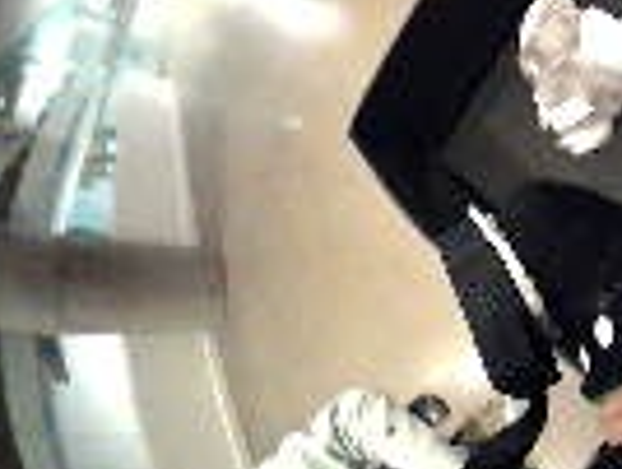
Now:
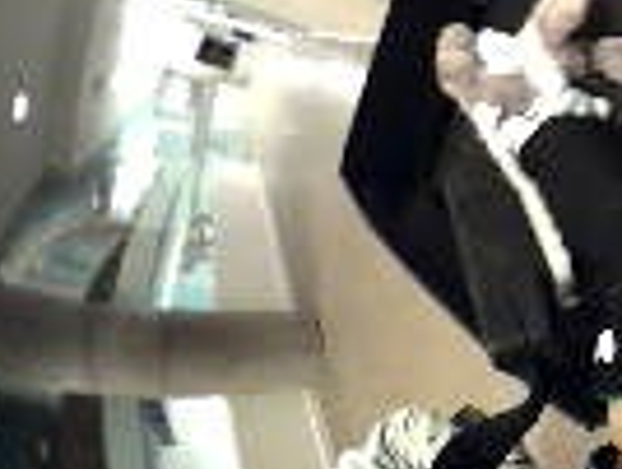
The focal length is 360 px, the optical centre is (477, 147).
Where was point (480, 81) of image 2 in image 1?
[575, 69]
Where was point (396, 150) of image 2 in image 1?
[420, 116]
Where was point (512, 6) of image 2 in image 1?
out of view
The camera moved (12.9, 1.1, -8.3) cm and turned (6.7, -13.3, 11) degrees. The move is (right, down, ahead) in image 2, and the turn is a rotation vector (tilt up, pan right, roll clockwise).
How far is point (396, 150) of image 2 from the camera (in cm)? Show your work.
Match in image 1: (420, 116)
Lens distortion: small
With the camera's turn undone = (420, 116) rotated by (-6.7, 13.3, -11) degrees = (503, 162)
Disparity in x = 503 - 396 = 107 px
Pixels from centre = 503 - 477 = 26 px
Depth = (focal length * move right - pixels from centre * move ahead) / disparity = (360 * 12.9 - 26 * (-8.3)) / 107 = (4644 - (-215.8)) / 107 = 4859.8 / 107 = 45.4 cm
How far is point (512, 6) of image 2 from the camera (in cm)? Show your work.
Match in image 1: out of view, so can't triangulate
Estimated depth ≈ 43.2 cm
